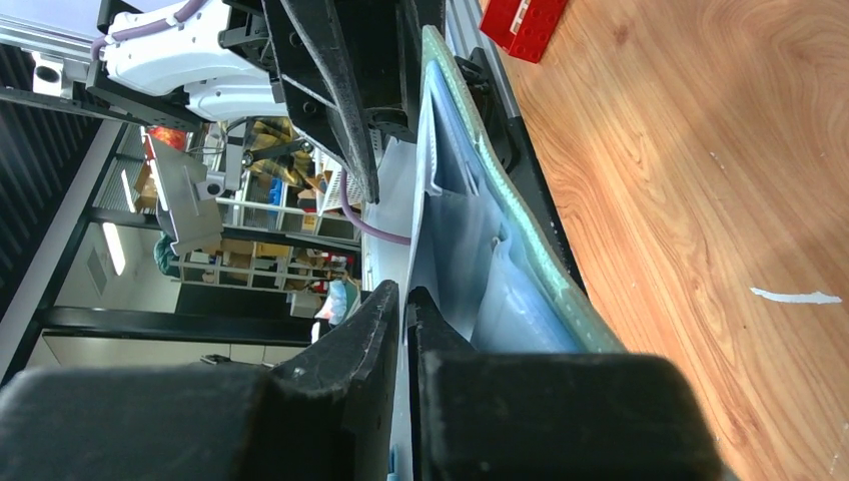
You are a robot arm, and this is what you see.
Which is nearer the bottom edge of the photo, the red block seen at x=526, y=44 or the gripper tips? the gripper tips
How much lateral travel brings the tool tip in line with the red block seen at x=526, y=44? right 101 millimetres
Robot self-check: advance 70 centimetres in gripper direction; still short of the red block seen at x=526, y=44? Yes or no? no
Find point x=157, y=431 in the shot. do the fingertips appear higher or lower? higher
